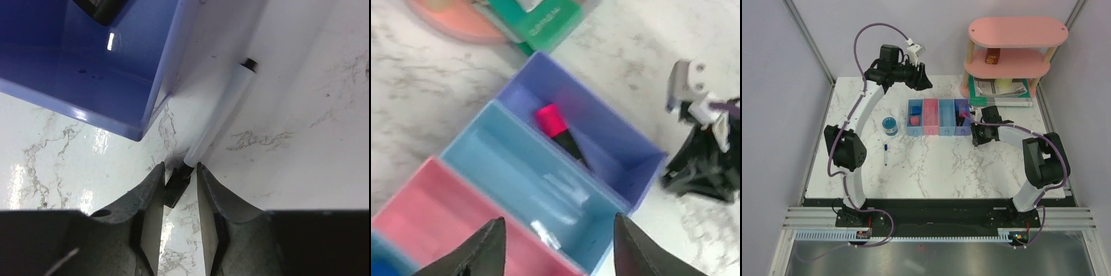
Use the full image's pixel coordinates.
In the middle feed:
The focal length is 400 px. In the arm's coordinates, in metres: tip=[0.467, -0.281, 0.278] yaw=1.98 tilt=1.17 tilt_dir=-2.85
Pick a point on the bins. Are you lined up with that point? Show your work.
Bins: at (458, 208)
Where the gripper would land, going straight down: (492, 265)
Offset right in the image ~ -0.036 m
Offset up in the image ~ 0.054 m
Image right, in the arm's axes = (cos(yaw), sin(yaw)) = (cos(1.98), sin(1.98)) = (-0.398, 0.917)
Image up, in the arm's axes = (-sin(yaw), cos(yaw)) = (-0.917, -0.398)
Move = offset right * image right + offset up * image up = -0.036 * (-0.398, 0.917) + 0.054 * (-0.917, -0.398) = (-0.035, -0.055) m
New position = tip + move = (0.467, -0.281) + (-0.035, -0.055) = (0.432, -0.336) m
Length of the move = sqrt((-0.035)**2 + (-0.055)**2) = 0.065 m
Lined up (within 0.02 m)? 0.065 >= 0.02, so no
